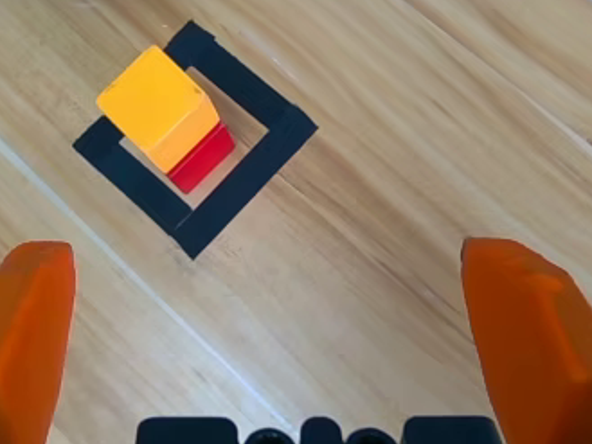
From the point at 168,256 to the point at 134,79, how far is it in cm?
10.8

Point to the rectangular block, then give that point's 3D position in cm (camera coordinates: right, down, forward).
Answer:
(157, 105), at (-6.4, -5.4, 32.2)

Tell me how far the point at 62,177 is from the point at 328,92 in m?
0.162

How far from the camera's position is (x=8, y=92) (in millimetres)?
417

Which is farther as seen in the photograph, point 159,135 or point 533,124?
point 533,124

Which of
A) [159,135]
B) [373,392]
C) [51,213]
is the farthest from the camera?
[51,213]

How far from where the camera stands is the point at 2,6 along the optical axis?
1.403ft

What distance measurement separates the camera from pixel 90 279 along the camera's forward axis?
392 millimetres

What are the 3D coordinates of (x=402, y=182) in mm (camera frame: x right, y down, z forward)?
(57, -21, 389)

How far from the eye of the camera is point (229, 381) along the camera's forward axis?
1.236 ft

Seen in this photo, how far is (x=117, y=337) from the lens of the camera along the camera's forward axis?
1.264 feet

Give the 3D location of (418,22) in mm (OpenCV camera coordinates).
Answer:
(68, -113, 405)

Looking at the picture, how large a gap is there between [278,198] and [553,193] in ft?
0.478

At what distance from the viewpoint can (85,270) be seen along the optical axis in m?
0.393

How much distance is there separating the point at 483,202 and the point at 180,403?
7.66 inches

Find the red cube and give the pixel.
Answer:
(202, 157)

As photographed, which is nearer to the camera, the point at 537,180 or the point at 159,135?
the point at 159,135

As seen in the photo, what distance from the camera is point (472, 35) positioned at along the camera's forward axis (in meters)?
0.401

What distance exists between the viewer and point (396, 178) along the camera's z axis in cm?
39.0
